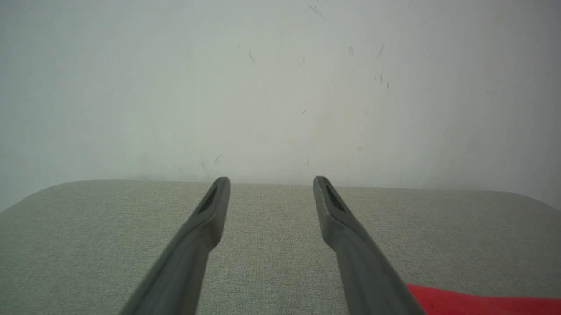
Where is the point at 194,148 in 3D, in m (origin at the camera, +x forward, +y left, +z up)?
(0.528, 0.204, 0.010)

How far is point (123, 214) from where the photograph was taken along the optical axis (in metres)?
0.314

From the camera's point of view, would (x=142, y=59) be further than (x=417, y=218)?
Yes

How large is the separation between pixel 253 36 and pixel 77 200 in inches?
16.71

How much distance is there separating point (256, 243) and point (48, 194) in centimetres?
39.9

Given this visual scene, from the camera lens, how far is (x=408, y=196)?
412 mm

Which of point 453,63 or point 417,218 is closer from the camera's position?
point 417,218

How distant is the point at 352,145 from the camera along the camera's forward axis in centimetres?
53.5

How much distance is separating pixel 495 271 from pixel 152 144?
0.655 meters

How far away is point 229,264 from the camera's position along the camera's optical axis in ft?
0.785

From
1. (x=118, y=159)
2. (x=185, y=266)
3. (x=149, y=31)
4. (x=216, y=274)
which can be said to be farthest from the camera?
(x=118, y=159)

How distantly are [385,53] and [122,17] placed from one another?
52.7cm

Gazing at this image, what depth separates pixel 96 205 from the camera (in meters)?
0.331

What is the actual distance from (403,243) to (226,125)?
1.337 feet

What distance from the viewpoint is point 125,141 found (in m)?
0.515

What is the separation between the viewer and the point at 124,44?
16.58 inches

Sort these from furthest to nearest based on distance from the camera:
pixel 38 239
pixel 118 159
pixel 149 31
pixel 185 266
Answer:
pixel 118 159
pixel 149 31
pixel 38 239
pixel 185 266

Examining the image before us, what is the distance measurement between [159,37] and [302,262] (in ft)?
1.553

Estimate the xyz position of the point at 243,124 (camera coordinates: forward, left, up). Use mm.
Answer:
(503, 82, 66)

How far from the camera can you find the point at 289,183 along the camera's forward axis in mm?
576

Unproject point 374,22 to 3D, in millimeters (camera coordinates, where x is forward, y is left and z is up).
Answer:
(414, -191, 257)

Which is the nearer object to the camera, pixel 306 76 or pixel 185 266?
pixel 185 266

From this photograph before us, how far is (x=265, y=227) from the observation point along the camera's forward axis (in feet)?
0.973
